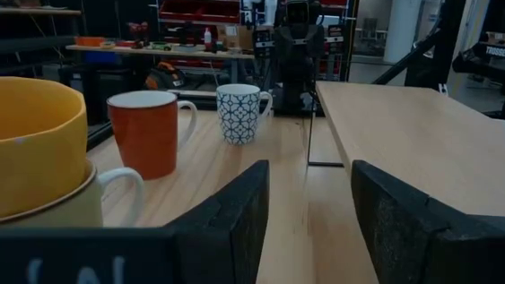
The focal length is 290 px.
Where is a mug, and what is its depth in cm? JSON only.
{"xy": [239, 96], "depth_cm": 53.8}
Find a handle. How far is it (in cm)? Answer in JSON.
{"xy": [124, 172], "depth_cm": 28.0}
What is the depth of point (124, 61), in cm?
279.2
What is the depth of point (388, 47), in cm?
479.0
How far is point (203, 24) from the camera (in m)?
3.294
